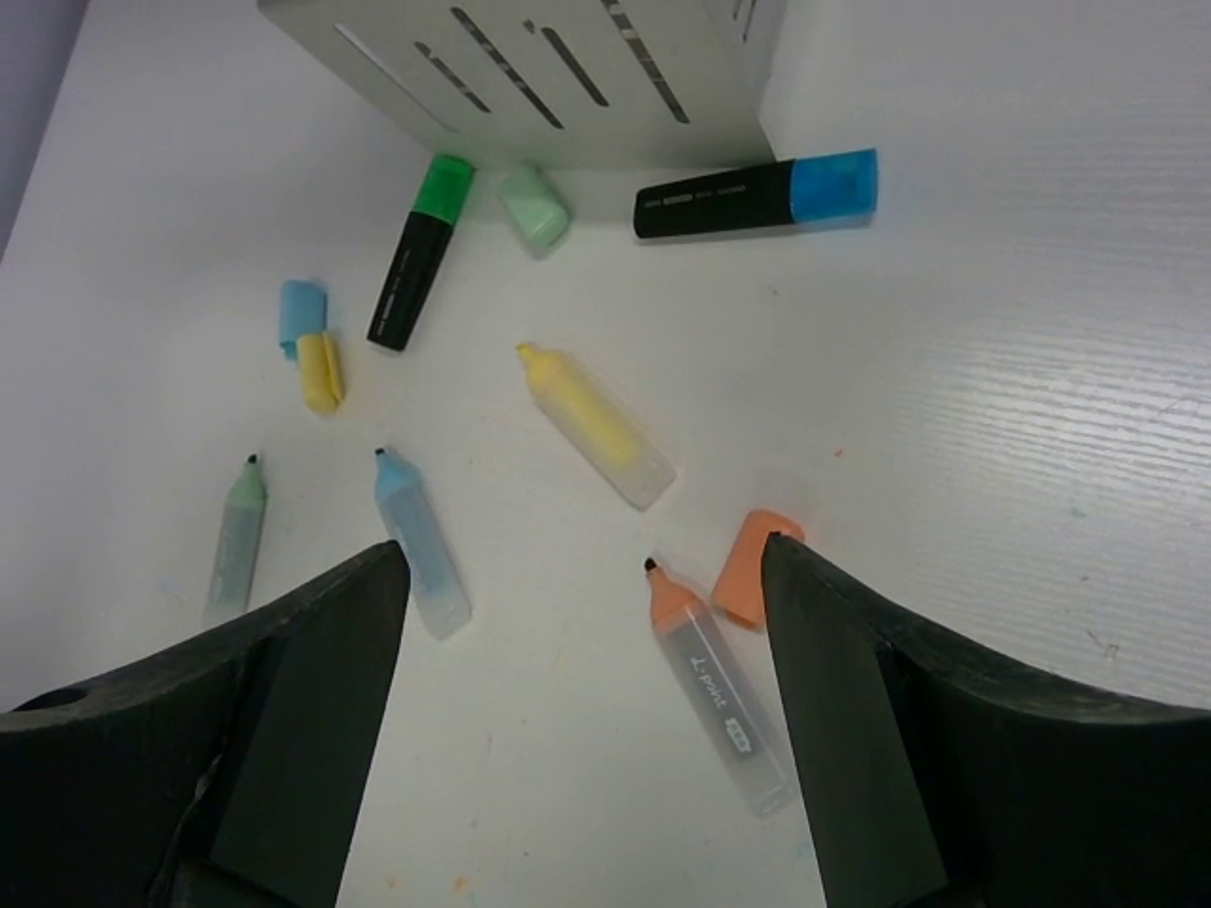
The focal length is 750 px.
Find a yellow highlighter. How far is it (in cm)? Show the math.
Pixel: (570, 396)
Opposite edges: (570, 439), (612, 400)
Size in the image = sqrt((612 - 570)**2 + (439 - 400)**2) = 57 px
Actual size ~ 2.5 cm
Depth = focal length * actual size / size in the image = 750 * 2.5 / 57 = 32.9 cm
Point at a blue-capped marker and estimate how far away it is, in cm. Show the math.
Pixel: (829, 188)
Opposite edges: (636, 207), (877, 182)
Size in the image = sqrt((877 - 636)**2 + (207 - 182)**2) = 242 px
Actual size ~ 10.4 cm
Depth = focal length * actual size / size in the image = 750 * 10.4 / 242 = 32.2 cm
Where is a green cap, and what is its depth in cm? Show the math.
Pixel: (447, 180)
Opposite edges: (434, 216), (456, 158)
Size in the image = sqrt((456 - 434)**2 + (216 - 158)**2) = 62 px
Actual size ~ 3.3 cm
Depth = focal length * actual size / size in the image = 750 * 3.3 / 62 = 39.9 cm
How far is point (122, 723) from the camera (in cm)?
6.5
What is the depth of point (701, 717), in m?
0.29
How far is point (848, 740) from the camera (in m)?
0.10
